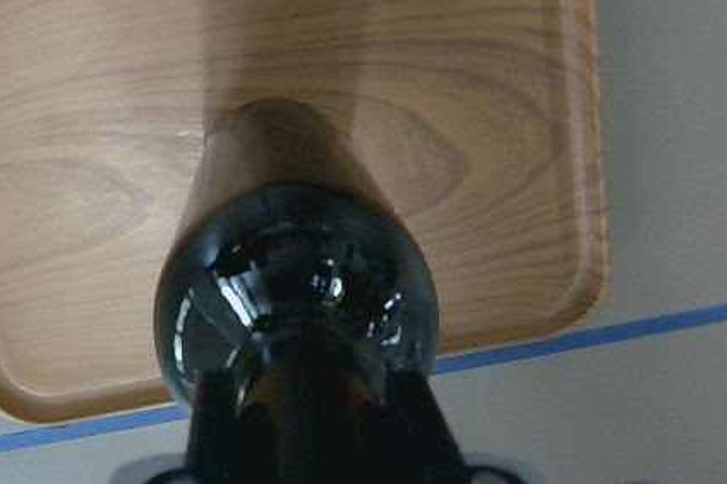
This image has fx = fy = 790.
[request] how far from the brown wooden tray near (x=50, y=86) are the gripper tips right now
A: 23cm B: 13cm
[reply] A
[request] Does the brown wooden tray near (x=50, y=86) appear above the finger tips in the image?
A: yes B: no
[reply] A
